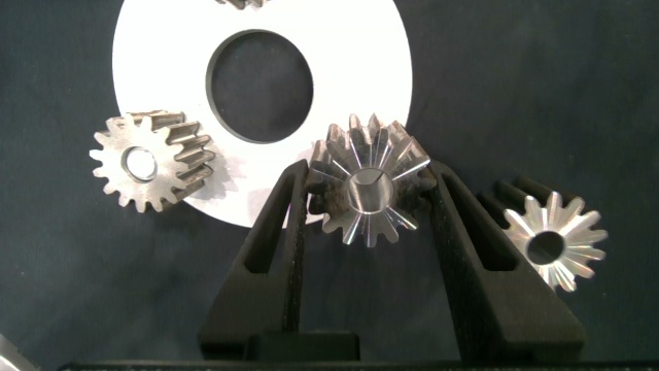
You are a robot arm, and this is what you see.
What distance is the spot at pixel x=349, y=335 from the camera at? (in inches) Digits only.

2.3

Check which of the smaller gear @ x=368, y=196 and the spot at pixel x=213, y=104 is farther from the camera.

spot at pixel x=213, y=104

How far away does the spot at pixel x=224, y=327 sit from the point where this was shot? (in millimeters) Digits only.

65

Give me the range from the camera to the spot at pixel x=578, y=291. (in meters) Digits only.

0.177

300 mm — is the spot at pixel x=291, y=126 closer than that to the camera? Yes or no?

yes

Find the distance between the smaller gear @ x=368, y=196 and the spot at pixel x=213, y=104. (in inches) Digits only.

3.8

